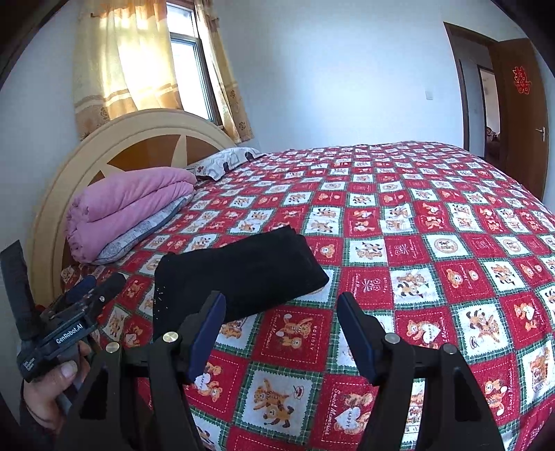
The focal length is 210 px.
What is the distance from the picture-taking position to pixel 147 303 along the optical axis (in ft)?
1.185

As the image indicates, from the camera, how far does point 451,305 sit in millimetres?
219

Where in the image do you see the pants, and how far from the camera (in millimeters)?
(239, 274), 327 millimeters

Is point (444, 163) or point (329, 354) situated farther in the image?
point (444, 163)

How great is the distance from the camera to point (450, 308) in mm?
215

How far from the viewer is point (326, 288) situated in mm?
318

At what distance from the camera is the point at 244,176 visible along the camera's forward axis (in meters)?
1.025

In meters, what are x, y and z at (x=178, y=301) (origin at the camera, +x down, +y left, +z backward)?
(0.103, 0.166, -0.310)

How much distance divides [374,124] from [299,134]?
33.14 inches

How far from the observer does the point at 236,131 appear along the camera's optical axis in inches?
66.36

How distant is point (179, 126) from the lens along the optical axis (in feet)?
3.770

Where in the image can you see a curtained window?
(145, 59)

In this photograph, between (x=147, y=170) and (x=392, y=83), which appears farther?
(x=392, y=83)

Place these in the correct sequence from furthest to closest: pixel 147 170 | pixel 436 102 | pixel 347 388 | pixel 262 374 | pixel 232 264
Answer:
pixel 436 102
pixel 147 170
pixel 232 264
pixel 262 374
pixel 347 388

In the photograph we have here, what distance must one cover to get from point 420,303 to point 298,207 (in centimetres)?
41.8

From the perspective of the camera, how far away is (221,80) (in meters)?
1.444

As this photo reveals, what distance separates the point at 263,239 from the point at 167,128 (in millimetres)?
1185

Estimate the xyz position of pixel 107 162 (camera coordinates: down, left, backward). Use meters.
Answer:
(-0.374, 0.847, -0.746)

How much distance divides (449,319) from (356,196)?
45.7 centimetres
